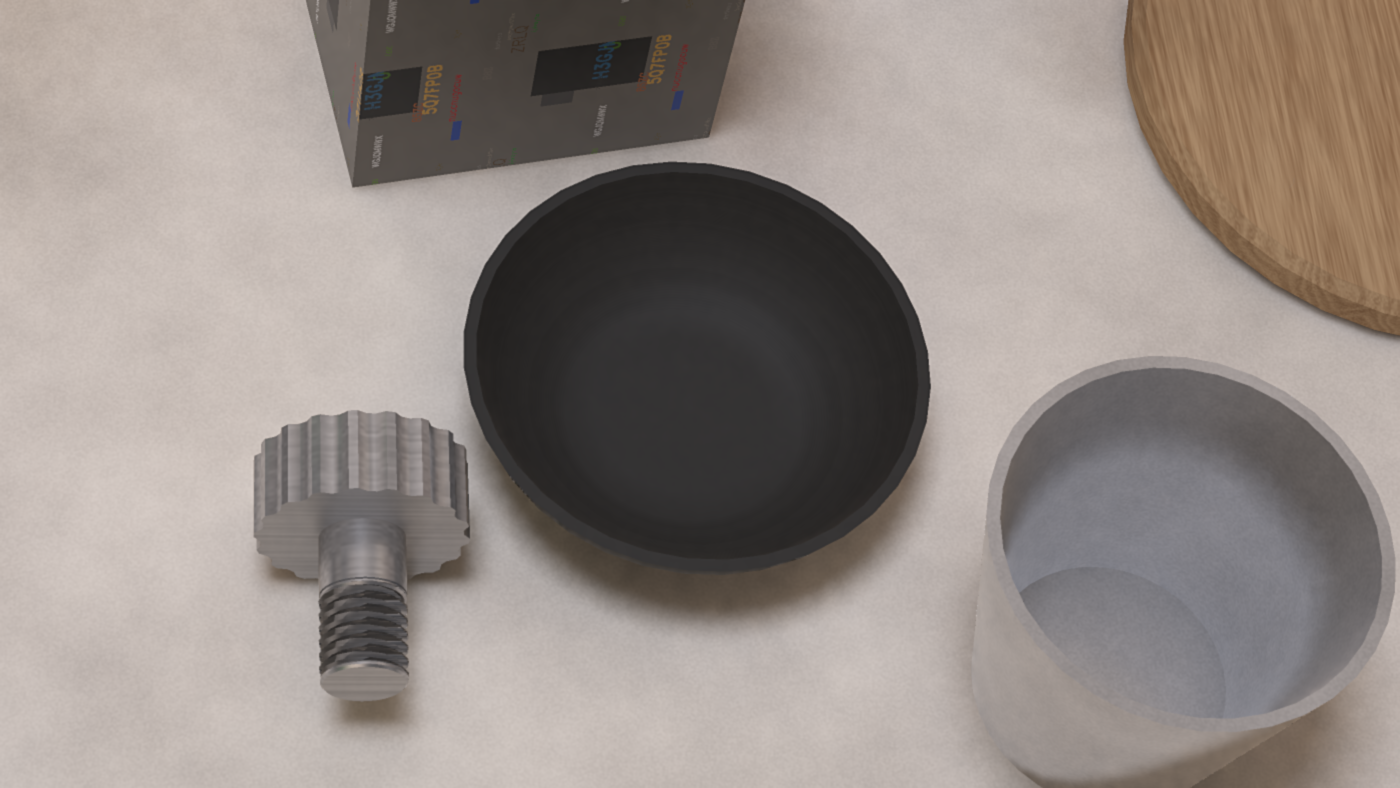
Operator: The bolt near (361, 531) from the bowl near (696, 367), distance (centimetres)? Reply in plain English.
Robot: Approximately 10.6 centimeters.
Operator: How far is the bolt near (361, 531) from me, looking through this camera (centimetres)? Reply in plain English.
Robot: Depth: 70.5 centimeters.
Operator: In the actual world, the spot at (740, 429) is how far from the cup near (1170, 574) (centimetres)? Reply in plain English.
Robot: 10.7 centimeters
